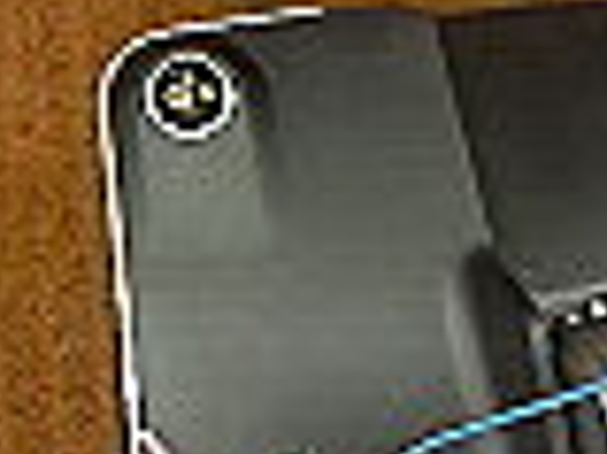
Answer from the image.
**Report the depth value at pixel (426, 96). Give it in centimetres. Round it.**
roughly 45 centimetres

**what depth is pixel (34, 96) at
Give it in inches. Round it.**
roughly 28 inches

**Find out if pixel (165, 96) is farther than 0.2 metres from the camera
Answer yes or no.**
yes

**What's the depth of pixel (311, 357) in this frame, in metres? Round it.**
roughly 0.42 metres

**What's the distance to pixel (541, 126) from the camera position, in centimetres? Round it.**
roughly 48 centimetres

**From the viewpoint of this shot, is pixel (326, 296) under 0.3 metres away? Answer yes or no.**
no

